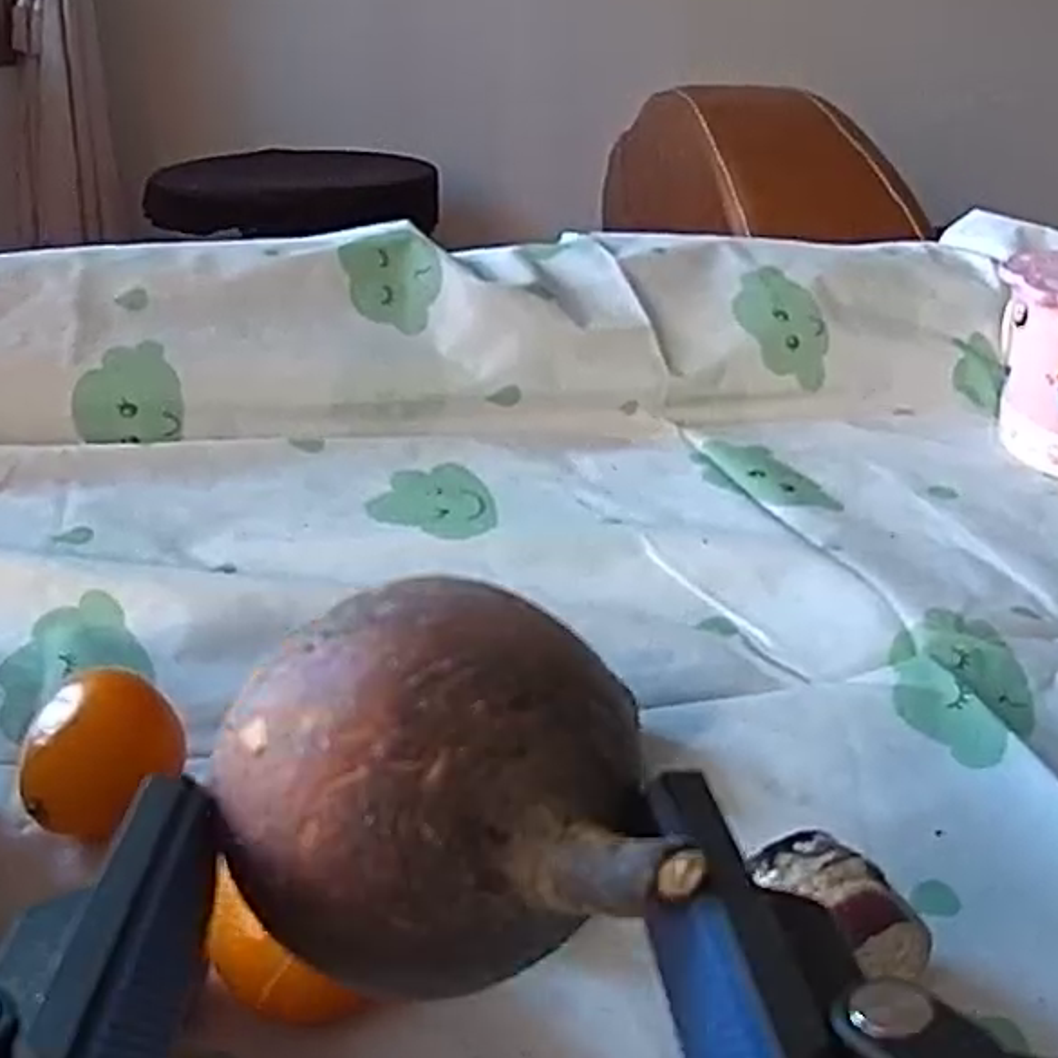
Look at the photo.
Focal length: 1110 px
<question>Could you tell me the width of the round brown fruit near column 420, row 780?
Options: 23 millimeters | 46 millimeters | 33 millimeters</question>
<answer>46 millimeters</answer>
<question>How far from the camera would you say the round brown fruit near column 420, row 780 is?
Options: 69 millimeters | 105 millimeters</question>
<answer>105 millimeters</answer>
